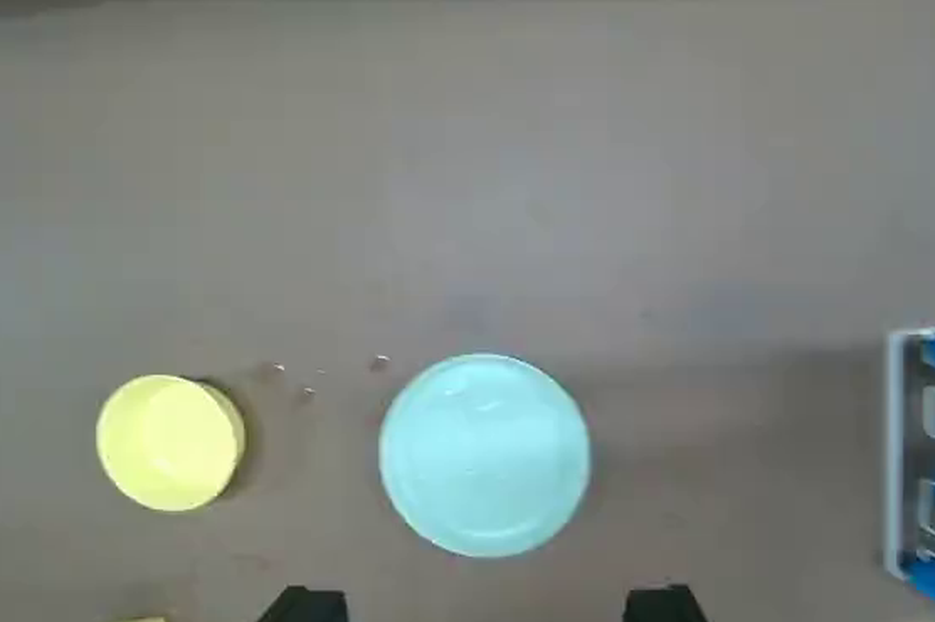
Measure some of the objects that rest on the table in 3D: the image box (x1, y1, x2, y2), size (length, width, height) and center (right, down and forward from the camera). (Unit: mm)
yellow cup: [96, 375, 246, 511]; [119, 112, 43]; [-253, 118, 591] mm

